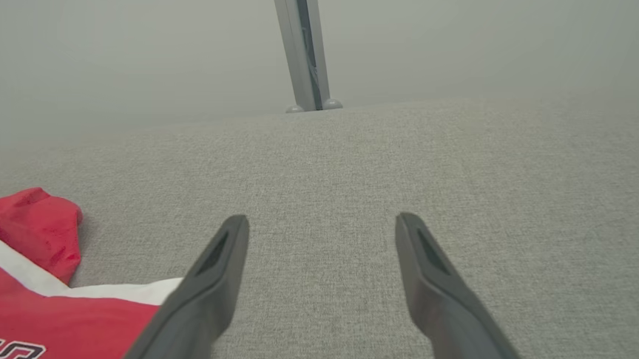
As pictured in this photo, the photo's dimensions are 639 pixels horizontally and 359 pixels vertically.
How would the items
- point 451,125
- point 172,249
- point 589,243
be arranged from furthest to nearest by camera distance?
point 451,125, point 172,249, point 589,243

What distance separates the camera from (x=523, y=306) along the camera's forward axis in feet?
0.596

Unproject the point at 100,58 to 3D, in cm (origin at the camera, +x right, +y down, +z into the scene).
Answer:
(-41.1, -22.7, 68.4)

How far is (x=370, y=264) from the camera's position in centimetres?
21.2

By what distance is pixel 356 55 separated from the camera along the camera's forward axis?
0.665 metres

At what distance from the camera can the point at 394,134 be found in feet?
1.109

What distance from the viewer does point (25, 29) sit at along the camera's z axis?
656mm

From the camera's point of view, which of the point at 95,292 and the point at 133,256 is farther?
the point at 133,256

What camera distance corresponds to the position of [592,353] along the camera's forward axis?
0.159 meters

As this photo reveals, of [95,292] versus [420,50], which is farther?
[420,50]

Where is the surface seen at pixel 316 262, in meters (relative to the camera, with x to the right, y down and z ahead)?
(-0.002, 0.050, 0.218)

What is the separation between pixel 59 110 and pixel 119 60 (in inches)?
7.80

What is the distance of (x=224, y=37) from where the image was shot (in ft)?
2.130

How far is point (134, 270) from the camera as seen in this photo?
23.1 cm

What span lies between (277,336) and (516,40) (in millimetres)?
647

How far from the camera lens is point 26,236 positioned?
234 millimetres

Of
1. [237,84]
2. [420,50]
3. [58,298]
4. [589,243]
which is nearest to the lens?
[58,298]

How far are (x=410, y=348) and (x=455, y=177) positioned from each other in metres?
0.140

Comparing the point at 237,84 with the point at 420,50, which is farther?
the point at 237,84

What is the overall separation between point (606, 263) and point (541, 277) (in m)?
0.038

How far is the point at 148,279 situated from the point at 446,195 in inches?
8.04

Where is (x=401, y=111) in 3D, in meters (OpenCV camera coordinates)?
(0.085, -0.070, 0.383)

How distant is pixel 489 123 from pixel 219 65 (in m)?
0.513
